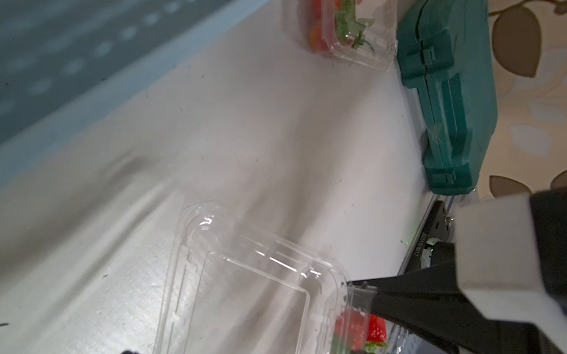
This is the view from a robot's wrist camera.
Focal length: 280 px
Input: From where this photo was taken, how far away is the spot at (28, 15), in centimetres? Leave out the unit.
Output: 11.2
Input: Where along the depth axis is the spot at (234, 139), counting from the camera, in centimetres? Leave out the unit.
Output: 19.1
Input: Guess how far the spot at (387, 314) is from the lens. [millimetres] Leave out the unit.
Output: 174
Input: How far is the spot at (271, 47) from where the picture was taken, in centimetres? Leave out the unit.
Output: 21.9
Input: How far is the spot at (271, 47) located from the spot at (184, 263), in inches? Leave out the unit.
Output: 6.2
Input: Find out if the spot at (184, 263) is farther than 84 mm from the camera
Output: Yes
